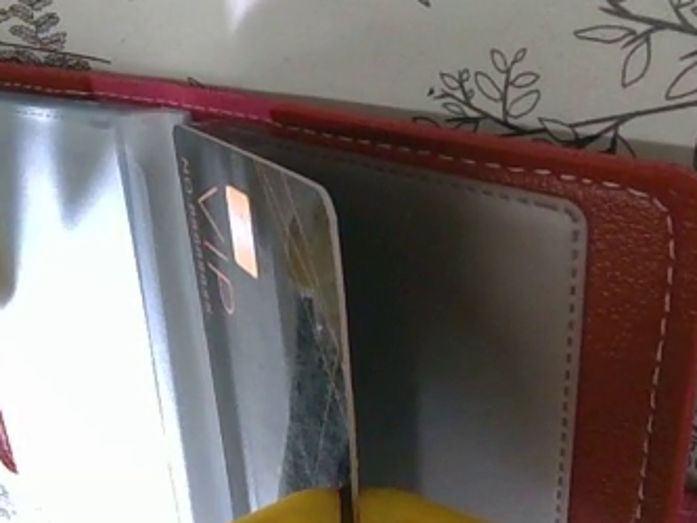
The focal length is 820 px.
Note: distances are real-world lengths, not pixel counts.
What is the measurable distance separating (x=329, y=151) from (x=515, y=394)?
40 mm

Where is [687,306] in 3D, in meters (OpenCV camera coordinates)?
(0.035, 0.005, 0.086)

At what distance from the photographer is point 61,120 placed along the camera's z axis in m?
0.14

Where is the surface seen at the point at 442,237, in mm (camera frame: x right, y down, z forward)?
(12, -3, 102)

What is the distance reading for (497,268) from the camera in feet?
0.32

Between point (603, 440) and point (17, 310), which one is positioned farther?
point (17, 310)

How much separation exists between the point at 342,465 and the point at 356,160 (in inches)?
1.53

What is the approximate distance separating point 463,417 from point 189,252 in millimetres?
54

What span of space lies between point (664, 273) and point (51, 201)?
0.11 m

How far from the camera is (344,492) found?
0.319 feet

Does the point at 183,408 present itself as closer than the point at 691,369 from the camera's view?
No

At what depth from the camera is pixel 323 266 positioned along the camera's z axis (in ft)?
0.33

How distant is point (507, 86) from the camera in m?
0.09

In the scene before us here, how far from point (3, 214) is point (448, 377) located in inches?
4.06

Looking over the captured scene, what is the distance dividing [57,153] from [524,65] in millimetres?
90

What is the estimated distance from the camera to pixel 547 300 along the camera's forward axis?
0.10 m

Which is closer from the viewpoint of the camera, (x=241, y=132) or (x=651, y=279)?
(x=651, y=279)

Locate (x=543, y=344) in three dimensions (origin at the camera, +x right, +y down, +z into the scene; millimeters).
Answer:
(23, 10, 98)

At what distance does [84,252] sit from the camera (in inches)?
5.96

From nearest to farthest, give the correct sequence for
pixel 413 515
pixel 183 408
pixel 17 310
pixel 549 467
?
pixel 413 515
pixel 549 467
pixel 183 408
pixel 17 310

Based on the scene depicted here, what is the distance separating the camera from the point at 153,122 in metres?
0.13

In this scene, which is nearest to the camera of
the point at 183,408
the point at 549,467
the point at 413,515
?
the point at 413,515

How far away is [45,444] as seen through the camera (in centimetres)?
19.5
